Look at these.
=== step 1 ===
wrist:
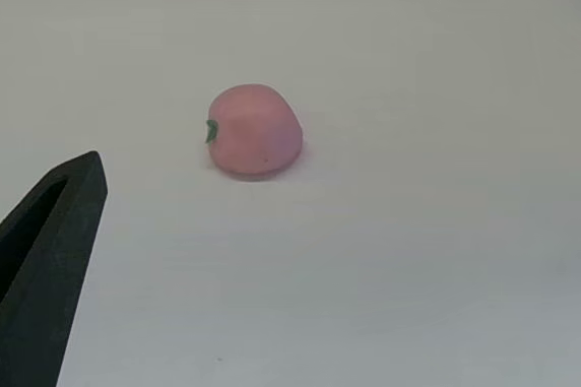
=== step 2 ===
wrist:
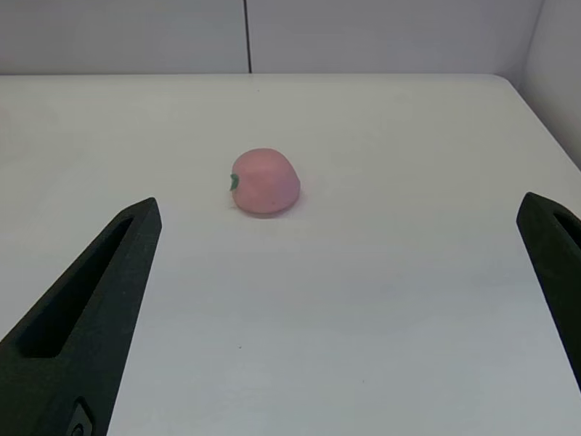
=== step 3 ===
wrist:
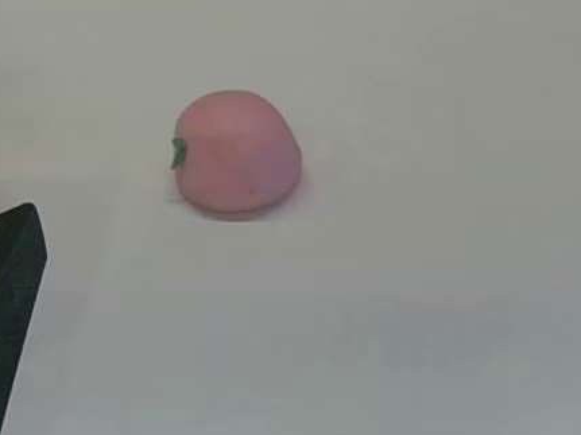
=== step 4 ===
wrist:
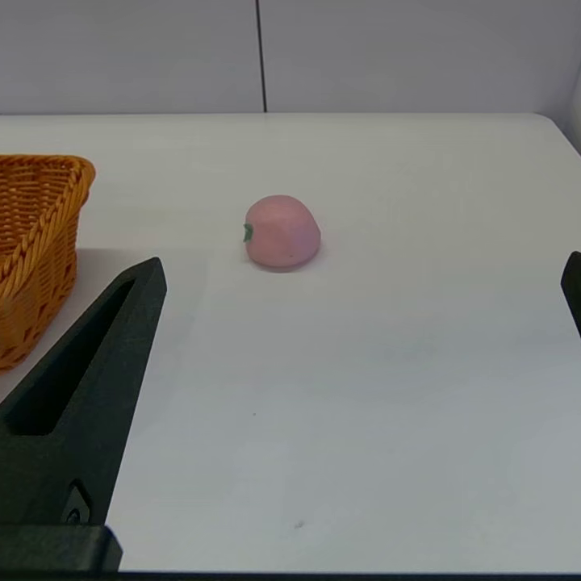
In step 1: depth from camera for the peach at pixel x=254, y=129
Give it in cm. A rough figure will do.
approx. 43 centimeters
